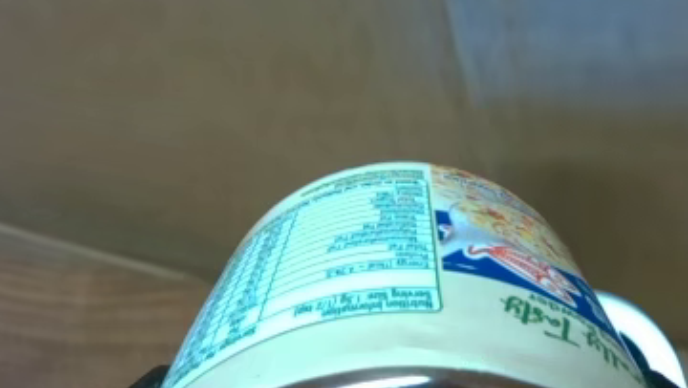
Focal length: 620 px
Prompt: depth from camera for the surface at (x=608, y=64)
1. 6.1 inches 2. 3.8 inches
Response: 1.

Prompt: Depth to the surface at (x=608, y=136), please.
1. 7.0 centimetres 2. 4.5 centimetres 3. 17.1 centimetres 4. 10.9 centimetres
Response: 3.

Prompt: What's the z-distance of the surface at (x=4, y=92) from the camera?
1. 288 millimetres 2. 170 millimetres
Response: 1.

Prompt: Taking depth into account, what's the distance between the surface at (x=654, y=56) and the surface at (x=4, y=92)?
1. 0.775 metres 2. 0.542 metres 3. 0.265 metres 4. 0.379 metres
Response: 3.

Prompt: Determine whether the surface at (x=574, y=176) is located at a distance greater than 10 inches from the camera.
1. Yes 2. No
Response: 2.

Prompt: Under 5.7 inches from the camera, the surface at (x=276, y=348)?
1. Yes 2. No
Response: 1.

